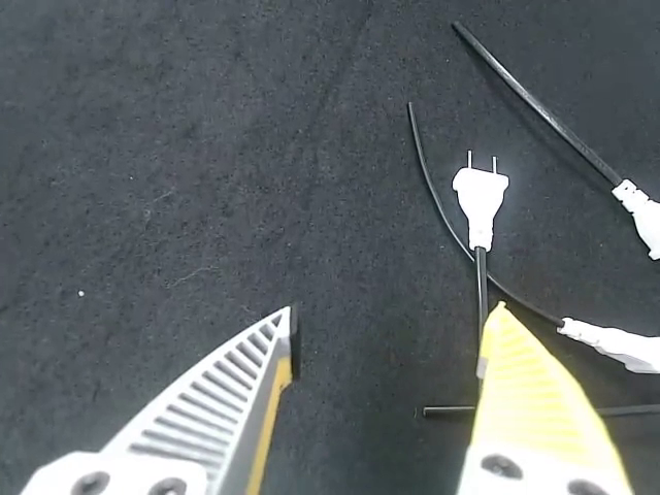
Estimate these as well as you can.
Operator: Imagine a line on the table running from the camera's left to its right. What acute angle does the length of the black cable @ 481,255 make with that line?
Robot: 89 degrees
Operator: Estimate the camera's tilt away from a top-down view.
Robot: 22 degrees
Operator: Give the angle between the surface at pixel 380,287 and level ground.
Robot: 0 degrees
